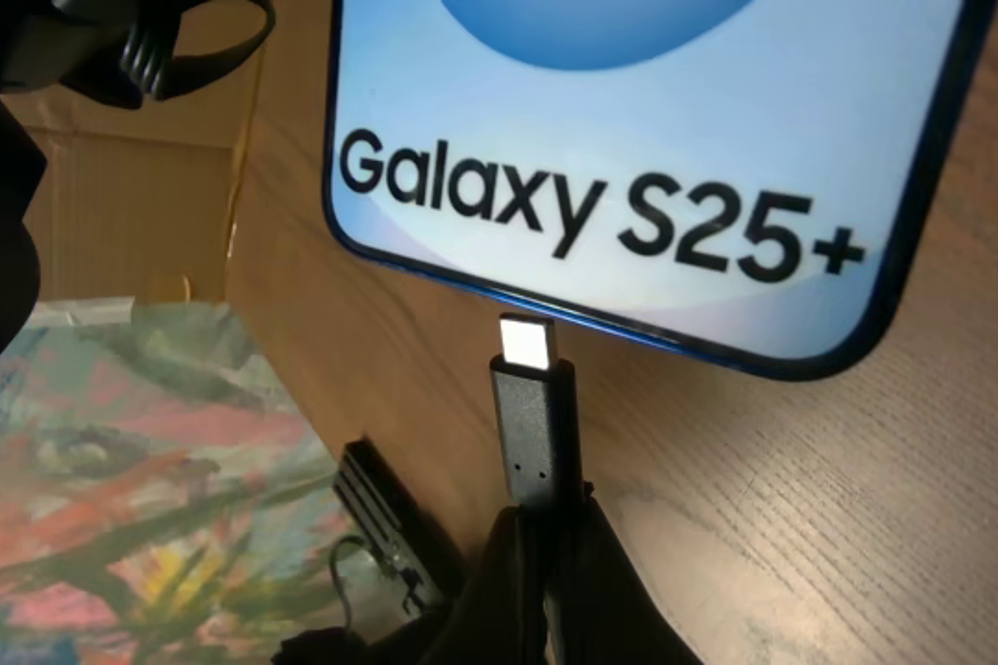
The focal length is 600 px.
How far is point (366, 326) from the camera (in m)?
0.552
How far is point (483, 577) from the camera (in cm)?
7.0
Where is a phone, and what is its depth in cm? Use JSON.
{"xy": [647, 165], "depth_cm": 6.3}
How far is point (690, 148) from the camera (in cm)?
6.0
